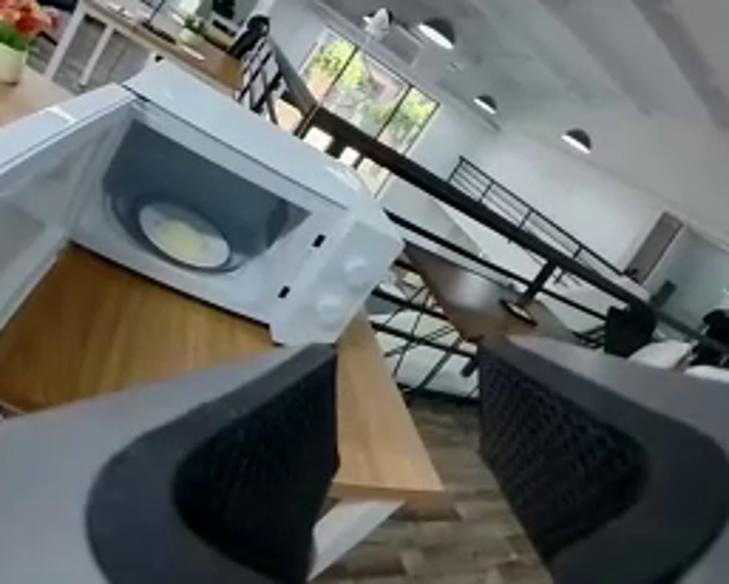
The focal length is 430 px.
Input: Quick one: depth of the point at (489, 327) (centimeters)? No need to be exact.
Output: About 148 centimeters
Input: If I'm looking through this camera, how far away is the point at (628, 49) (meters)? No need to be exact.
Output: About 3.63 meters
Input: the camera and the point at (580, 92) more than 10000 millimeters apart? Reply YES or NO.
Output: NO
